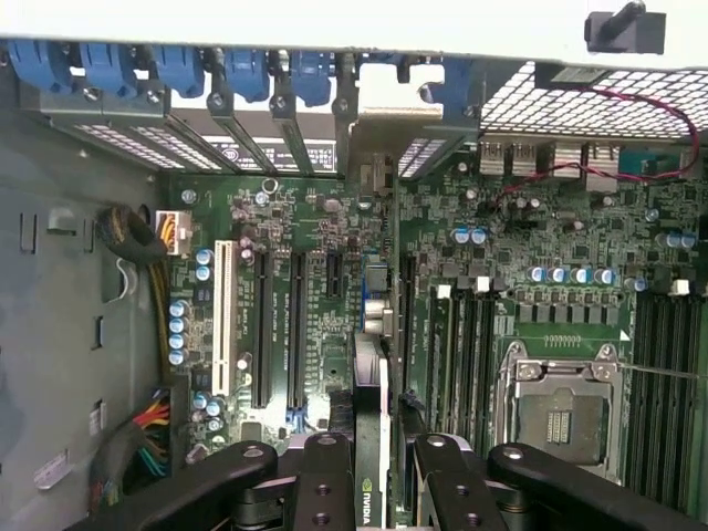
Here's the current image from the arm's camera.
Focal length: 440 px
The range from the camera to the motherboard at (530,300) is 25.5 cm.
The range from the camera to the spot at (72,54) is 13.4 cm.
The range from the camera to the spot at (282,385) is 25.2 cm.
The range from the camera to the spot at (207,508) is 8.4 cm.
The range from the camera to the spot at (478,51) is 10.0 cm.
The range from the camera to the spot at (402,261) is 24.4 cm.
